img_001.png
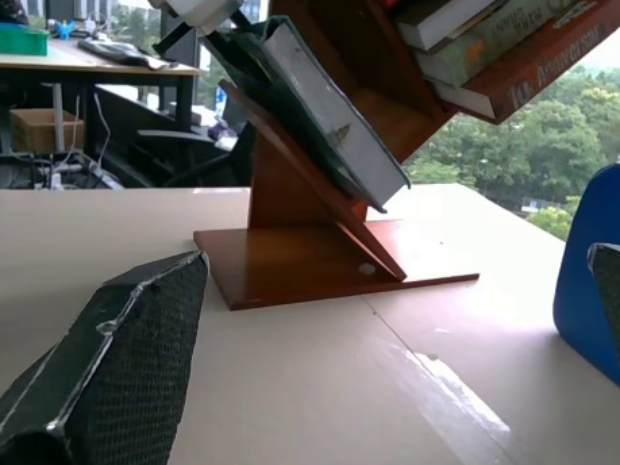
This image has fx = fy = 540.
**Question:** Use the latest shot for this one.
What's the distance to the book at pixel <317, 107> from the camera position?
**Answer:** Roughly 15.1 inches

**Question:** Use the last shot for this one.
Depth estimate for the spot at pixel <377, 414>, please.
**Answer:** Roughly 14.8 inches

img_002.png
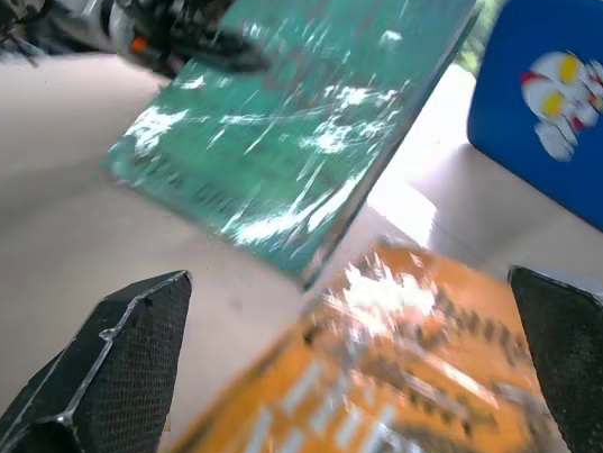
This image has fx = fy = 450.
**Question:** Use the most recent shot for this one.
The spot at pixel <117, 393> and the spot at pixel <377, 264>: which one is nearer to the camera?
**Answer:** The spot at pixel <117, 393>

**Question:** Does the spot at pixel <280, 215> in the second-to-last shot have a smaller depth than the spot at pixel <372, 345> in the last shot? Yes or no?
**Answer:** No

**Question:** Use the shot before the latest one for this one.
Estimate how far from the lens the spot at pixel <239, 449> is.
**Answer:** Roughly 13.2 inches

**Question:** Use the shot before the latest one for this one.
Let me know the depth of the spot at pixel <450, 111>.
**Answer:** Roughly 19.3 inches

